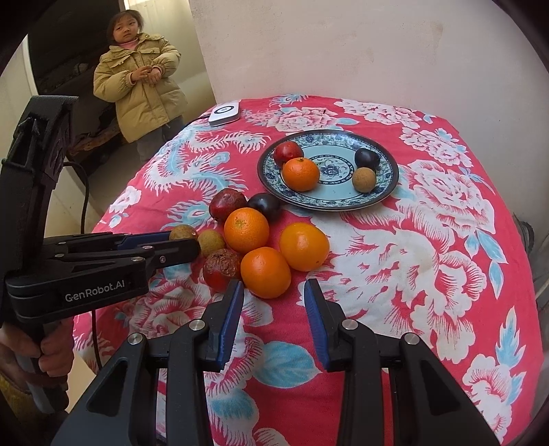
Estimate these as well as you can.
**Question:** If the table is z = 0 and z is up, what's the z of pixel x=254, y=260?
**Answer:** 2.6cm.

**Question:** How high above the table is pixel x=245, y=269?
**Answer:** 2.4cm.

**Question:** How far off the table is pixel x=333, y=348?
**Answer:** 5.1cm.

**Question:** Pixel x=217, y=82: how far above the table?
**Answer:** 6.3cm.

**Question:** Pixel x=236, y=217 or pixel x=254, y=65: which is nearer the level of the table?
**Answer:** Pixel x=236, y=217.

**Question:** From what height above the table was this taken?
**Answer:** 13.6cm.

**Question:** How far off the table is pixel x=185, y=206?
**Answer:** 0.0cm.

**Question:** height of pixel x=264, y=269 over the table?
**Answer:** 2.6cm.

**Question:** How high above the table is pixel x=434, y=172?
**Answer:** 0.0cm.

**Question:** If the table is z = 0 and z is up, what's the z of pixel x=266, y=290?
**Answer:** 1.7cm.

